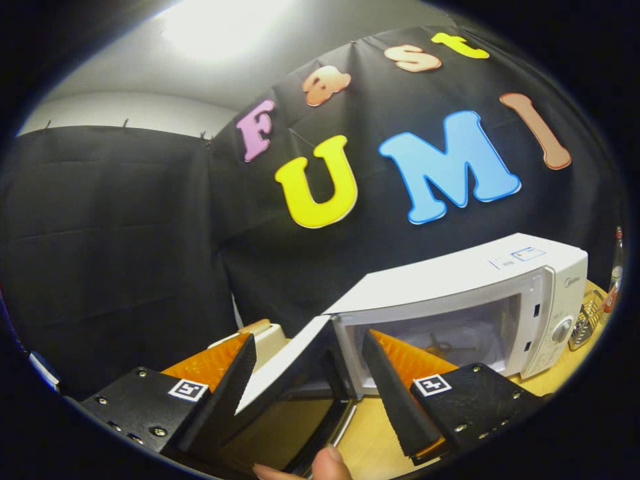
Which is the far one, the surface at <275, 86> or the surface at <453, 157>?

surface at <275, 86>

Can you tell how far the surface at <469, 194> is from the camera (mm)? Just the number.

454

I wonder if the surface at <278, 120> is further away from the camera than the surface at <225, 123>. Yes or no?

no

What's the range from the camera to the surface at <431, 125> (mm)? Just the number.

475

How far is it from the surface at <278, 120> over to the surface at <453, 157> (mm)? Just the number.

697

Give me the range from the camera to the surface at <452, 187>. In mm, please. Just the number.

476

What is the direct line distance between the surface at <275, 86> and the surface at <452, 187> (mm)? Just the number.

942

